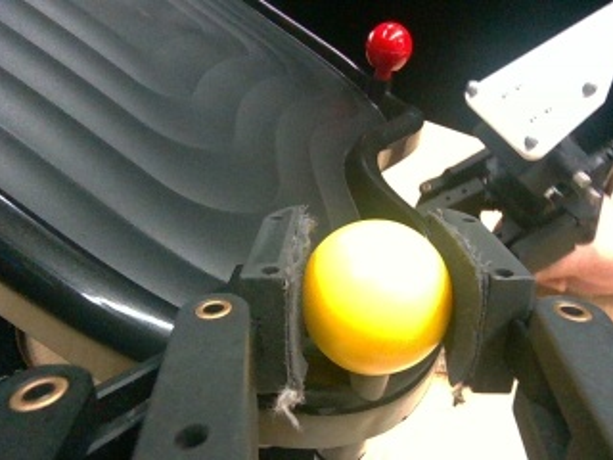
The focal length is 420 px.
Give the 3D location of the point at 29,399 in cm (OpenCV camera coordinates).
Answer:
(-3.7, 2.3, 5.7)

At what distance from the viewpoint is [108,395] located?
64 mm

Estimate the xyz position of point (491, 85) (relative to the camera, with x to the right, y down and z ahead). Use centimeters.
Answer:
(8.8, -6.9, 19.2)

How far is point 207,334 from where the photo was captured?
0.066 meters

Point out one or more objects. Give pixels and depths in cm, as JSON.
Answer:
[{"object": "yellow knob", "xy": [378, 294], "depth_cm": 8.3}]

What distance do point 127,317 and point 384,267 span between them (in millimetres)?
60

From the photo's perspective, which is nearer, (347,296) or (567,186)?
(347,296)

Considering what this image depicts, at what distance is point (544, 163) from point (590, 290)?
14.6 cm

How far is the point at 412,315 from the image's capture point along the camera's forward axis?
82 millimetres

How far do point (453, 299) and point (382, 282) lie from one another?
0.055 feet

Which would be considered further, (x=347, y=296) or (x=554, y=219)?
(x=554, y=219)

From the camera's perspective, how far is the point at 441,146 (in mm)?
526

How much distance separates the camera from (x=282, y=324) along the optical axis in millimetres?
76

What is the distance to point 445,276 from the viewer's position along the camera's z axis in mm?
89

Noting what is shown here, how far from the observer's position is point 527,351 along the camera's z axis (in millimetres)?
69

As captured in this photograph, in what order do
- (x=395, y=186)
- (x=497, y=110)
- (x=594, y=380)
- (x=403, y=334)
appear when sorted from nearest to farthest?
(x=594, y=380) < (x=403, y=334) < (x=497, y=110) < (x=395, y=186)

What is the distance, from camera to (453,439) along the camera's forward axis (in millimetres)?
203

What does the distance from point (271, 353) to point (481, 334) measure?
39 millimetres
